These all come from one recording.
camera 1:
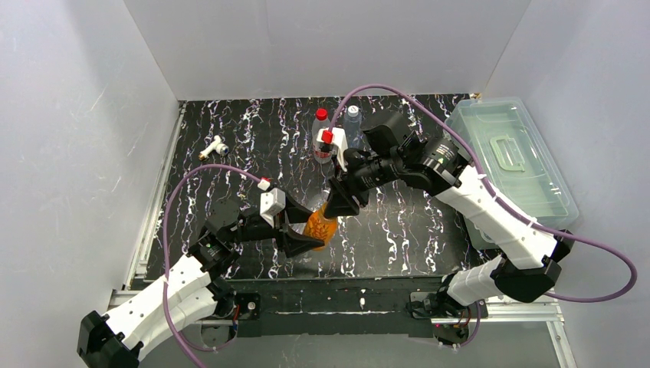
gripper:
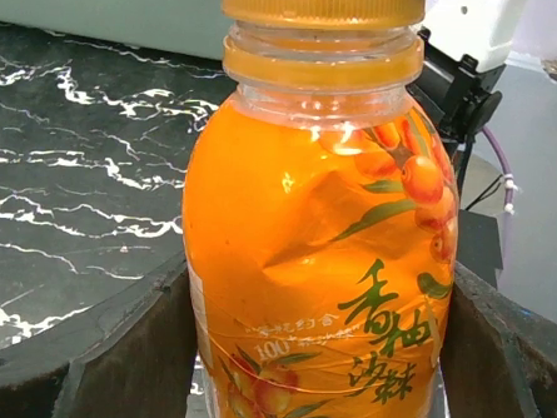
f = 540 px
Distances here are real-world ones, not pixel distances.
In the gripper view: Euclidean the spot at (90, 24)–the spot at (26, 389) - 59.4 cm.
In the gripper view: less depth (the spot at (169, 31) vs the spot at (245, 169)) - The spot at (245, 169).
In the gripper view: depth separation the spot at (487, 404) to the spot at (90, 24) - 49.7 cm.
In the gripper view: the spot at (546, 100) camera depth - 67.5 cm.
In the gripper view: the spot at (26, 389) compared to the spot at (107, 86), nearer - The spot at (26, 389).
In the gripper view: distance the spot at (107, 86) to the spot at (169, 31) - 8.9 cm.
